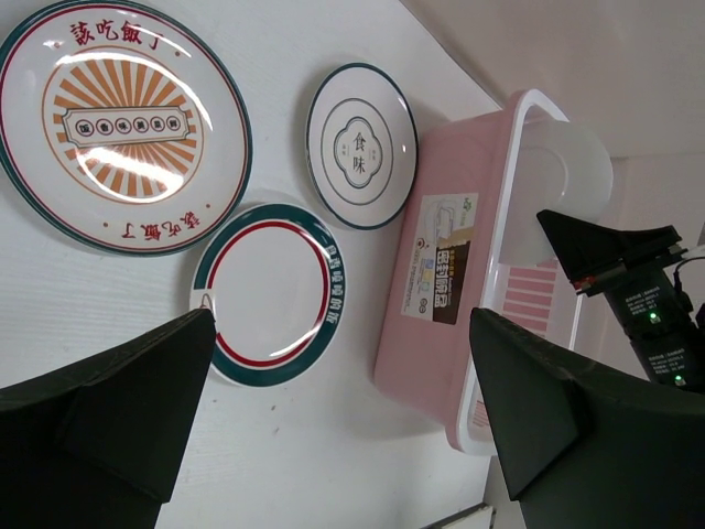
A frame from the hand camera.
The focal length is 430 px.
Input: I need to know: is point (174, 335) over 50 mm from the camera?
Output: Yes.
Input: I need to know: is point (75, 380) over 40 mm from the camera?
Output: Yes.
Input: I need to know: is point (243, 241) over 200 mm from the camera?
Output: Yes.
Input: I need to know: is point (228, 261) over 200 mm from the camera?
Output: Yes.
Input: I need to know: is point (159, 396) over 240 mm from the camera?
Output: No.
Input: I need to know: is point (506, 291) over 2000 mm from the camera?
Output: No.
